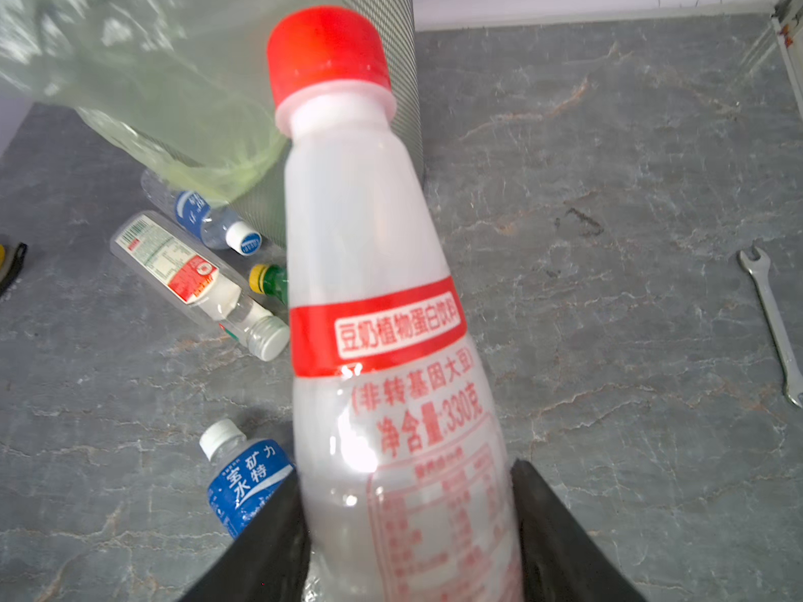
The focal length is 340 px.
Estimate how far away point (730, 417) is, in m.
0.293
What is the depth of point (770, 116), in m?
0.384
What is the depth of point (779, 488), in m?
0.272
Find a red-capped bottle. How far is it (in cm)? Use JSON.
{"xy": [384, 256], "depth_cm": 7.1}
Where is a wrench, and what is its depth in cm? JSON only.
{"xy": [774, 318], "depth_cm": 31.3}
